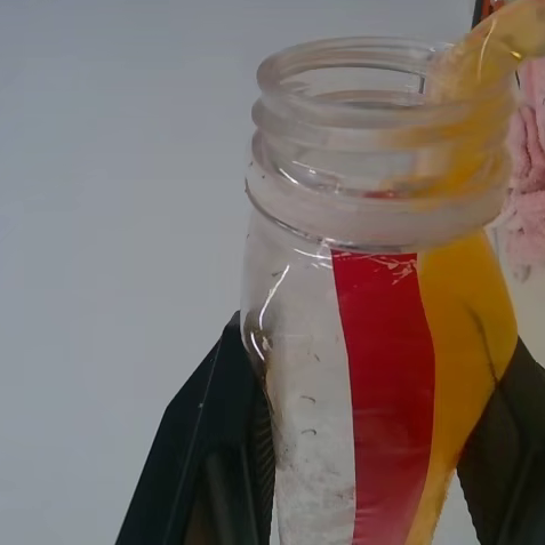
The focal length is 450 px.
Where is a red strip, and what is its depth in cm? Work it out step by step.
Pixel: (389, 342)
Opposite edges: (352, 399), (433, 393)
Apparent span = sqrt((433 - 352)^2 + (399 - 393)^2) = 81 px
Physical span: about 1.1 cm
Distance from the camera = focal length * physical span / apparent span = 450 * 1.1 / 81 = 6.1 cm
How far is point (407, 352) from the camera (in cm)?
6.4
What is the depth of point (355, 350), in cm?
6.5
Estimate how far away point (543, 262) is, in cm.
40.5
